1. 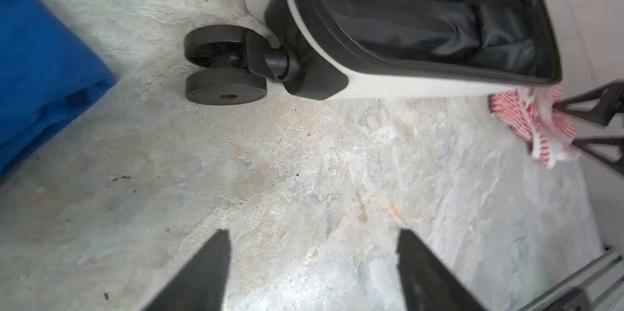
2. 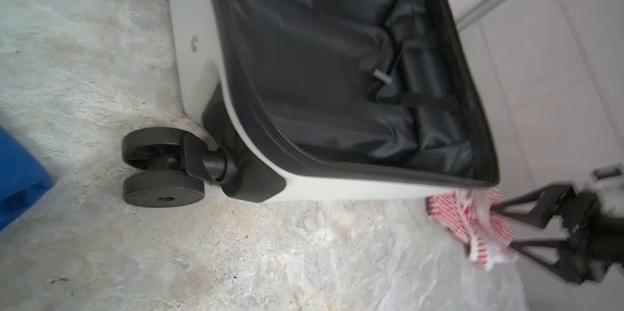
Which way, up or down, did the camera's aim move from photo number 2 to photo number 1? Down
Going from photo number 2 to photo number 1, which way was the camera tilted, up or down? Down
